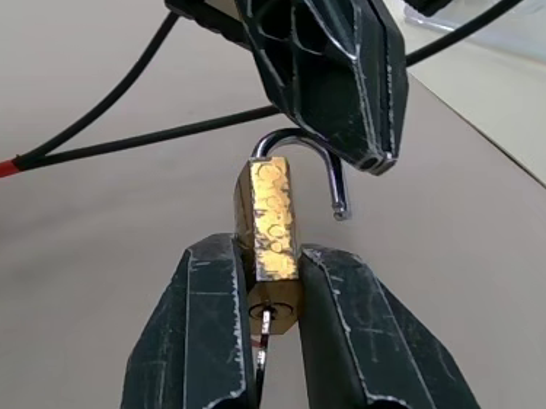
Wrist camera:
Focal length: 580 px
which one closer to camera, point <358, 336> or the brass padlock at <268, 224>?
point <358, 336>
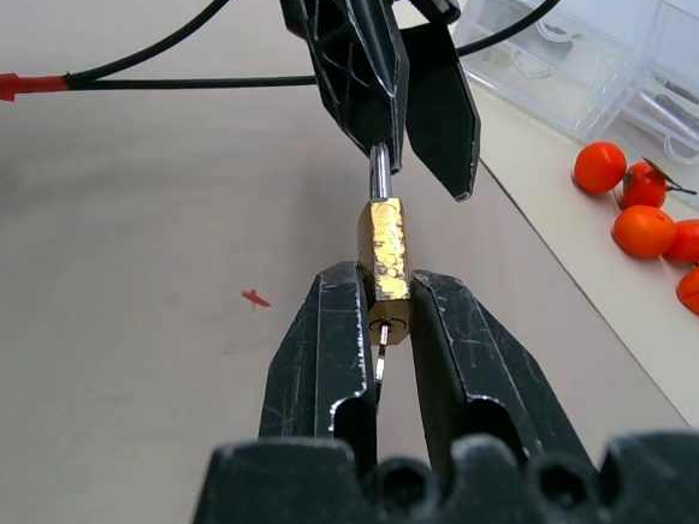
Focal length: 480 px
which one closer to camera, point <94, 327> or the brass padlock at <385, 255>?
the brass padlock at <385, 255>
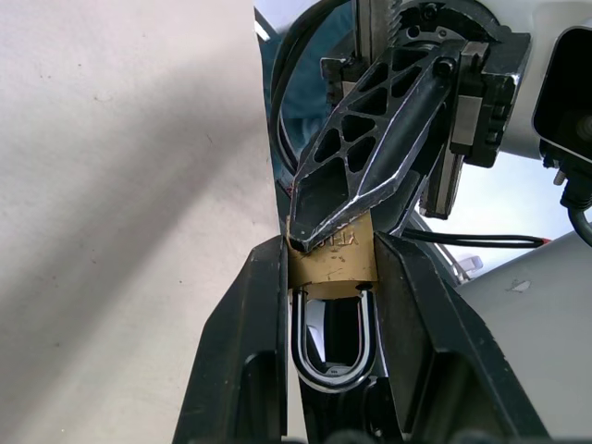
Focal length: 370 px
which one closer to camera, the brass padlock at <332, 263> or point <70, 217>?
the brass padlock at <332, 263>
